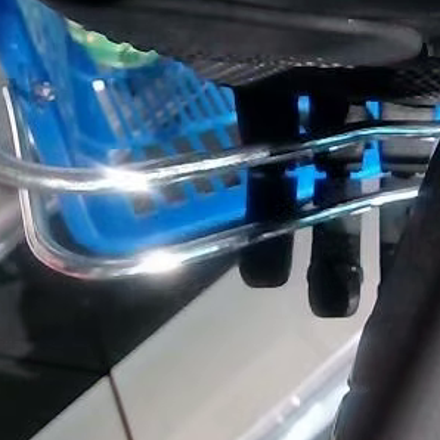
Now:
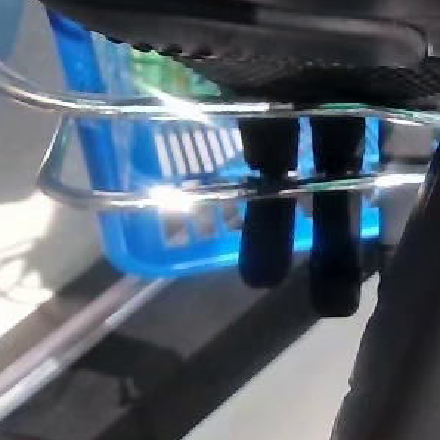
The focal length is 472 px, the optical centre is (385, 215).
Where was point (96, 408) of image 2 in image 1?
[32, 316]
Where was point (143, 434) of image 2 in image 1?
[93, 344]
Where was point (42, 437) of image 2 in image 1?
out of view
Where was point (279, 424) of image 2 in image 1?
[234, 332]
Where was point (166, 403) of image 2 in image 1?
[111, 313]
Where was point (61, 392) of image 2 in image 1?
out of view
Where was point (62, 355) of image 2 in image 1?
out of view
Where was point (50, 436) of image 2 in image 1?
out of view
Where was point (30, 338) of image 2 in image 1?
out of view
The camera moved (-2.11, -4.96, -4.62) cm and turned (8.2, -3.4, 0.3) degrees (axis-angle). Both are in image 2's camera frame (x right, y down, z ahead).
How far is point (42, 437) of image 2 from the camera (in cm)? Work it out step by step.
Match in image 1: out of view, so can't triangulate
Depth: about 67.2 cm
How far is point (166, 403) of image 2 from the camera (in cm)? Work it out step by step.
Match in image 1: (111, 313)
Lens distortion: small
With the camera's turn undone = (111, 313) rotated by (-8.2, 3.4, -0.3) degrees = (138, 383)
Parallax in x = 138 - 166 = -28 px
Pixels from centre = 138 - 385 = -247 px
Depth = (focal length * move right - pixels from centre * move ahead) / parallax = (472 * (-2.11) - (-247) * (-4.62)) / (-28) = (-995.92 - 1141.14) / (-28) = -2137.06 / (-28) = 76.3 cm
